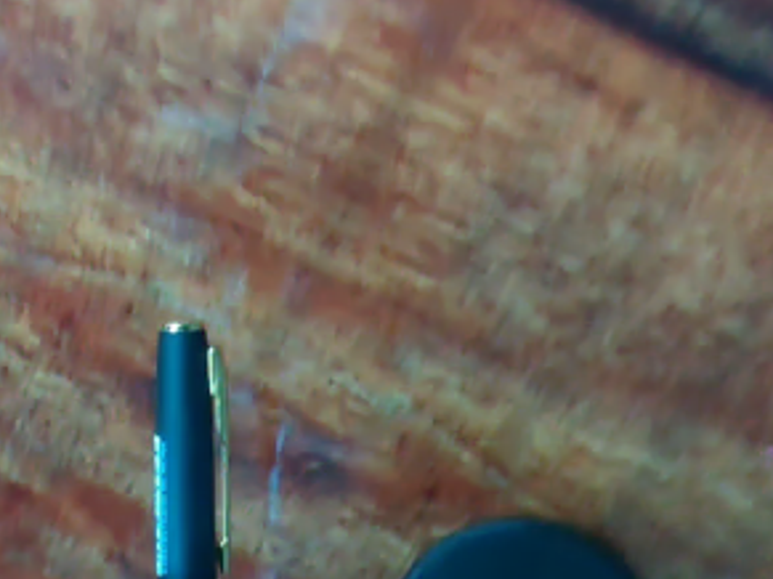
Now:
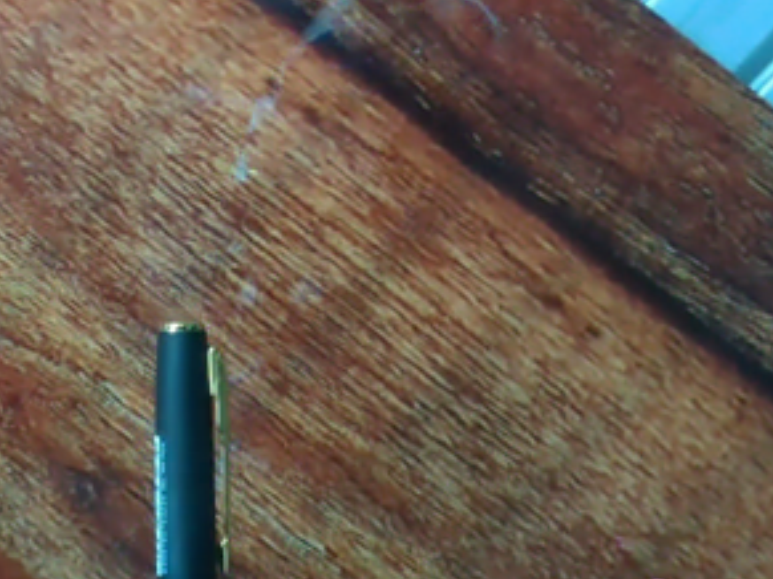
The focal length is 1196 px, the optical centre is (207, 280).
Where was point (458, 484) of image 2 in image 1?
[532, 301]
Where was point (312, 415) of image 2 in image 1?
[368, 265]
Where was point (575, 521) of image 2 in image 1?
[659, 312]
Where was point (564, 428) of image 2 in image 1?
[628, 215]
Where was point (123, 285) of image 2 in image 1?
[151, 174]
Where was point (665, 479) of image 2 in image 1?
[742, 244]
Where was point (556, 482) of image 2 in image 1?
[631, 274]
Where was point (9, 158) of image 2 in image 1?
[8, 68]
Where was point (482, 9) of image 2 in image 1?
out of view
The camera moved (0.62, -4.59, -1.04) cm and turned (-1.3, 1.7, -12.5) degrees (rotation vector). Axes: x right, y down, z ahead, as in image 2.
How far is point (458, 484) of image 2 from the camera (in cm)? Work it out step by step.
Same point in image 1: (532, 301)
Lens distortion: small
Corrected for the turn = (532, 301) rotated by (1.3, -1.7, 12.5) degrees = (485, 339)
Shift in y = 339 - 484 = -145 px
Pixels from centre = 339 - 280 = 59 px
Depth = (focal length × move down - pixels from centre × move ahead) / shift = (1196 × (-4.59) - 59 × (-1.04)) / (-145) = (-5489.64 - (-61.36)) / (-145) = -5428.28 / (-145) = 37.4 cm
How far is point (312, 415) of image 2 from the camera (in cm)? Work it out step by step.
Same point in image 1: (368, 265)
Lens distortion: small
Corrected for the turn = (368, 265) rotated by (1.3, -1.7, 12.5) degrees = (335, 269)
Shift in y = 269 - 415 = -146 px
Pixels from centre = 269 - 280 = -11 px
Depth = (focal length × move down - pixels from centre × move ahead) / shift = (1196 × (-4.59) - (-11) × (-1.04)) / (-146) = (-5489.64 - 11.44) / (-146) = -5501.08 / (-146) = 37.7 cm
